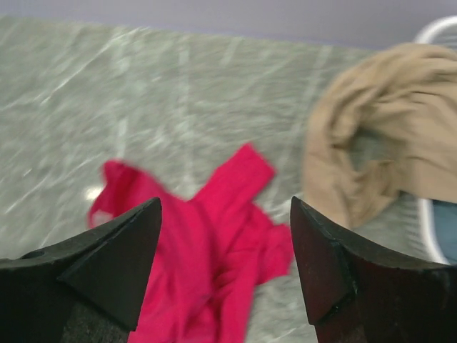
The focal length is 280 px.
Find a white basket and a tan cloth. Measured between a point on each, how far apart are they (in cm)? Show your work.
White basket: pixel (440, 32), depth ≈ 37.2 cm
Tan cloth: pixel (398, 96), depth ≈ 33.3 cm
Gap across the image ≈ 12.4 cm
Depth gap = 37.2 − 33.3 = 3.9 cm
Total distance = √(gap across the image² + depth gap²) = √(12.4² + 3.9²) = 13.0 cm
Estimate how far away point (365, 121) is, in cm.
36.7
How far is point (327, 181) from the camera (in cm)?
36.3
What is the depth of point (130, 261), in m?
0.106
